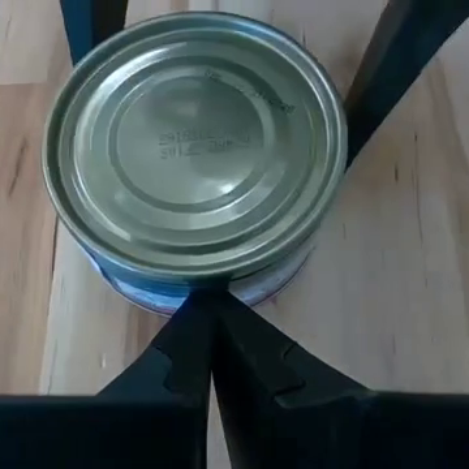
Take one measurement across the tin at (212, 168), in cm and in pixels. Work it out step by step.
Real size ≈ 7.2 cm
Endpoints: (56, 99), (321, 217)
Size in pixels = √((321 − 56)² + (217 − 99)²) = 290 px
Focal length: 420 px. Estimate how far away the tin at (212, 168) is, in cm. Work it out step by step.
Depth = focal length × real size ÷ size in pixels = 420 × 7.2 ÷ 290 = 10.4 cm
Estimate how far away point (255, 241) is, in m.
0.095
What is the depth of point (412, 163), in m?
0.141
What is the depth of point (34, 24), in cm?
18.0
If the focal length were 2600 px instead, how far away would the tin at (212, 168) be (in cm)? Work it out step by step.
Depth = focal length × real size ÷ size in pixels = 2600 × 7.2 ÷ 290 = 64.6 cm
